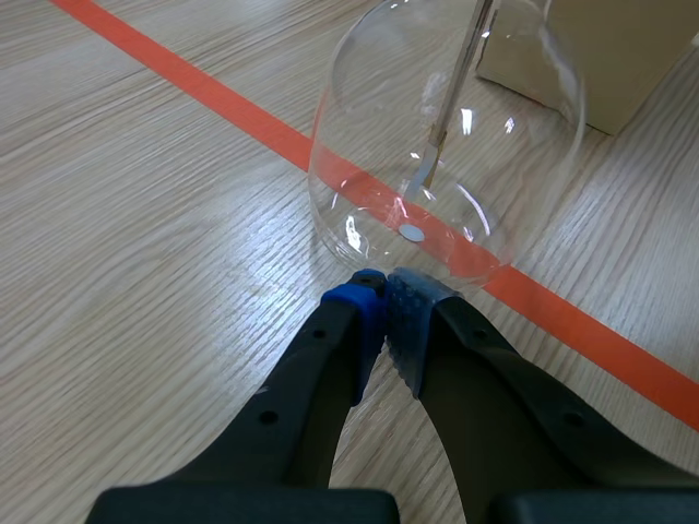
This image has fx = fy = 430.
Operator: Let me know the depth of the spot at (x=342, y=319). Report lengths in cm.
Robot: The distance between the lens and the spot at (x=342, y=319) is 10.0 cm.
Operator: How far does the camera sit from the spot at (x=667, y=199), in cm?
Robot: The depth of the spot at (x=667, y=199) is 22.9 cm.
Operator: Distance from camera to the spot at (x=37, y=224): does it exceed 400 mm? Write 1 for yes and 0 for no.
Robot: 0
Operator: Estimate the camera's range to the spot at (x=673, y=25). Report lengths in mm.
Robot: In camera coordinates, the spot at (x=673, y=25) has a depth of 208 mm.
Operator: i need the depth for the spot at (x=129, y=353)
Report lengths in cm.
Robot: The range from the camera to the spot at (x=129, y=353) is 15.4 cm.
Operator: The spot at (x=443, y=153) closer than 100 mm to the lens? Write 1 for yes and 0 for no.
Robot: 0
